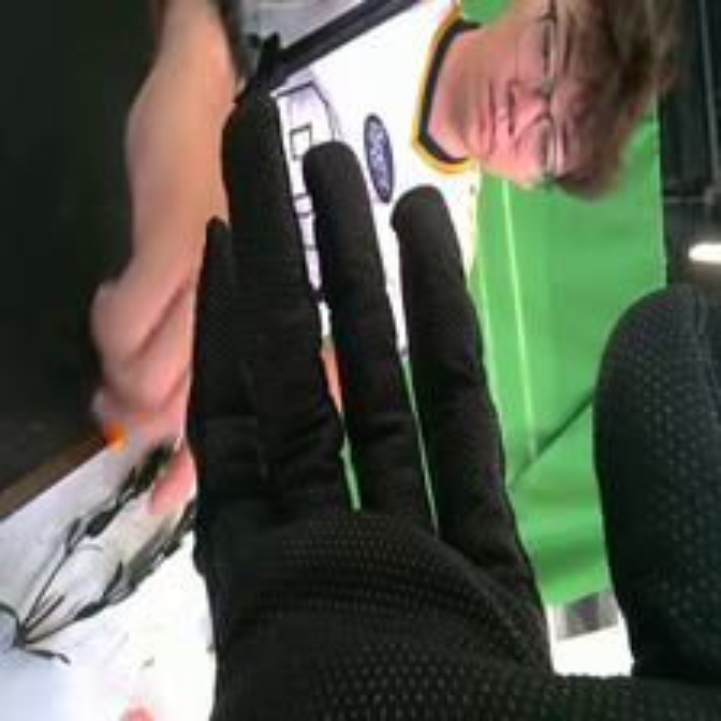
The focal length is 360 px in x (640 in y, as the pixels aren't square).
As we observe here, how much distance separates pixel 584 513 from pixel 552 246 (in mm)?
511

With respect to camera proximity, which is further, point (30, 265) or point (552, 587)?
point (552, 587)

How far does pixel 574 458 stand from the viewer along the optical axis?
120.0 centimetres

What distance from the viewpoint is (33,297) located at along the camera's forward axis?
186 mm

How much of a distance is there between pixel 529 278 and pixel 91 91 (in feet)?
3.968

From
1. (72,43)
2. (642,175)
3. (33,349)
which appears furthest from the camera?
(642,175)

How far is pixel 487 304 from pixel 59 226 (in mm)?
1179

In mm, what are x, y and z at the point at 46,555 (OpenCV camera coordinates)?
(-155, 54, 176)

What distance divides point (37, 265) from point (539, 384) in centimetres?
127.5

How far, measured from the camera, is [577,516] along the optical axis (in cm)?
120.5

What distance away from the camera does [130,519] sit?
222 millimetres

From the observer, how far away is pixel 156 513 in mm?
239

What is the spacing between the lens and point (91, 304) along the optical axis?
217 millimetres

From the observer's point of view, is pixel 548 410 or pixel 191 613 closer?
pixel 191 613

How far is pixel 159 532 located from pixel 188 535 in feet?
0.091

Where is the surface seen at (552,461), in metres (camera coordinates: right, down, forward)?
(0.630, 0.196, 1.214)

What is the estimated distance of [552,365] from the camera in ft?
3.946

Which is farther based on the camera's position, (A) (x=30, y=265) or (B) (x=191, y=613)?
(B) (x=191, y=613)

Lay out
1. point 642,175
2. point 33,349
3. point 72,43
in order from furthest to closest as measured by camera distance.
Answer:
point 642,175 > point 72,43 > point 33,349

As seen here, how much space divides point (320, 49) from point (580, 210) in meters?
1.052

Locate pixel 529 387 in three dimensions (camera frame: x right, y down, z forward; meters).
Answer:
(0.556, 0.057, 1.218)

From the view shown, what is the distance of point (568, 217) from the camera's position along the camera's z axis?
3.848ft

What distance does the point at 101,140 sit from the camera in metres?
0.240
